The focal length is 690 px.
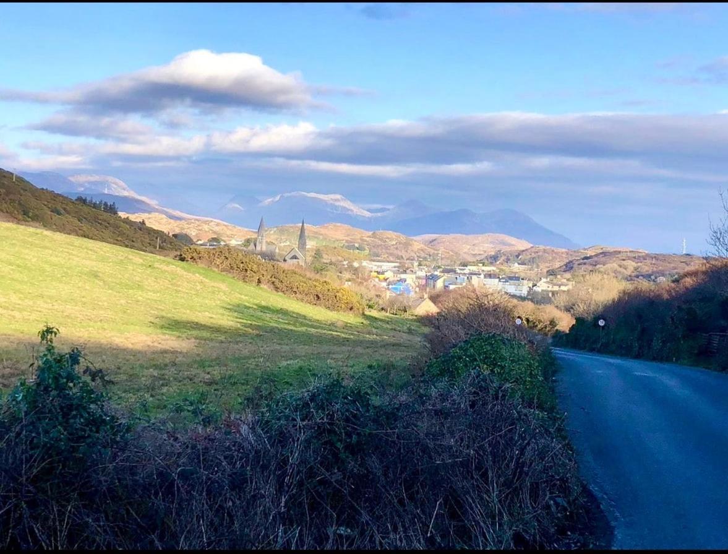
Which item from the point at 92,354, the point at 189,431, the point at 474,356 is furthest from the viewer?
the point at 92,354

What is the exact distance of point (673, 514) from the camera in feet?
21.3

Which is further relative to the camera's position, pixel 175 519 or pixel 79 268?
pixel 79 268

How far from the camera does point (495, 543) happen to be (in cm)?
532

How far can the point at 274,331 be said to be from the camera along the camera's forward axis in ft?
93.5

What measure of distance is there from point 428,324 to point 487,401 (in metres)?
11.4

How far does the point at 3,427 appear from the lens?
5.02 meters

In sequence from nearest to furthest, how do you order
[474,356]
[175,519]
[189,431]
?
1. [175,519]
2. [189,431]
3. [474,356]

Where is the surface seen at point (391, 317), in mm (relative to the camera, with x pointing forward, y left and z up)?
(50844, -2049, -2960)

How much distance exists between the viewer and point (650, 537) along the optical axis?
19.5 ft

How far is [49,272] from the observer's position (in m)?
29.0

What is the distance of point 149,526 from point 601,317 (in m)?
45.7

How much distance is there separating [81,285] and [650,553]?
27.3 meters

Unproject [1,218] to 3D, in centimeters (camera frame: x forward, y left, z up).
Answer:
(4122, 2163, 347)

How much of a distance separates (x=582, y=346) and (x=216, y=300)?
25.6m

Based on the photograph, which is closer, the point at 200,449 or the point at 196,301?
the point at 200,449

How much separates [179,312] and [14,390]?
24.1 meters

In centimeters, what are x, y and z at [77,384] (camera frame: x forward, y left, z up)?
(531, 220, -82)

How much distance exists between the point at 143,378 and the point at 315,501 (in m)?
8.81

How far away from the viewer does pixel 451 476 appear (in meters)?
5.80

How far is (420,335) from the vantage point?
36.6 metres

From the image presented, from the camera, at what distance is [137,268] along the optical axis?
1441 inches

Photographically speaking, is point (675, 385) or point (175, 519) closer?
point (175, 519)
